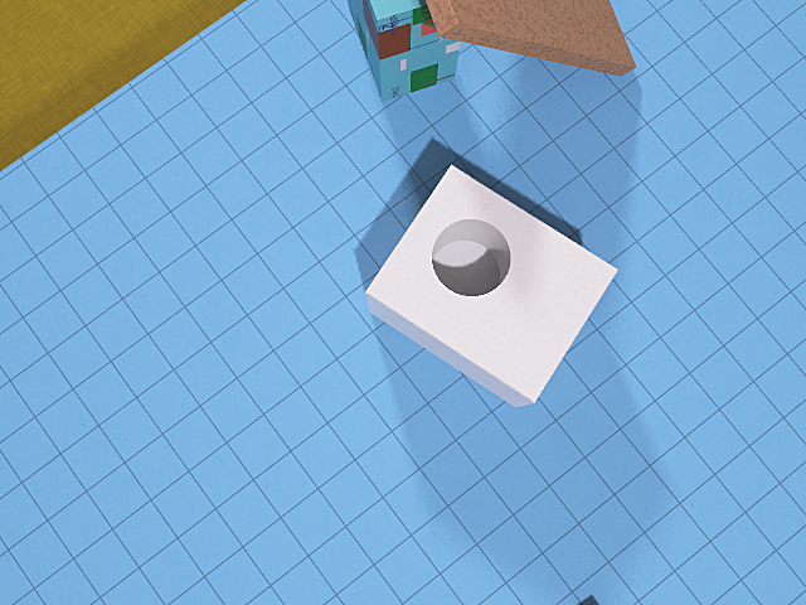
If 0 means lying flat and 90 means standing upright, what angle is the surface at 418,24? 90 deg
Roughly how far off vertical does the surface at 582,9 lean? 44 deg
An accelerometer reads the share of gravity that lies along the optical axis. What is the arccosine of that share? 9 deg
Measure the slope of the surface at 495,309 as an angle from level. 0 deg
